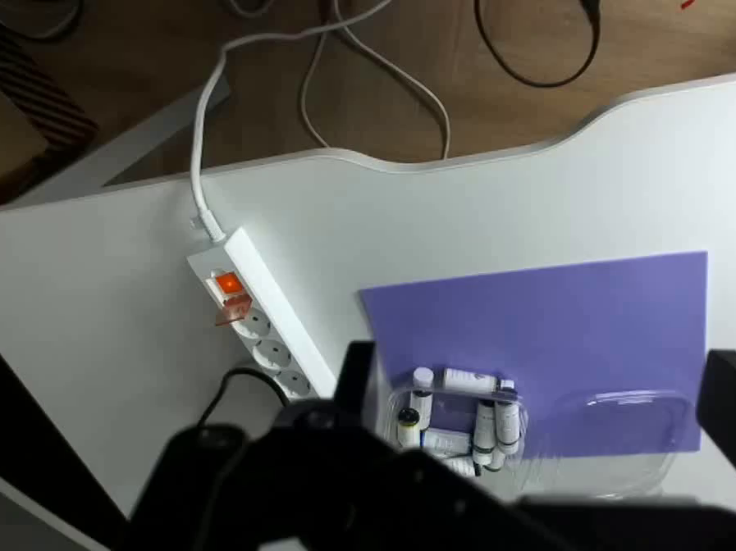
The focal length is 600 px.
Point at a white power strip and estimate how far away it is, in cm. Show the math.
Location: (271, 333)
Edge pixels: (239, 339), (291, 307)
Apparent size = sqrt((291 - 239)**2 + (339 - 307)**2) = 61 px
Real size ~ 5.9 cm
Distance from the camera = focal length * real size / apparent size = 600 * 5.9 / 61 = 58.0 cm
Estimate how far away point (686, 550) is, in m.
0.086
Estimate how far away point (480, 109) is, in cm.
123.3
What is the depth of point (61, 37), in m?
1.304
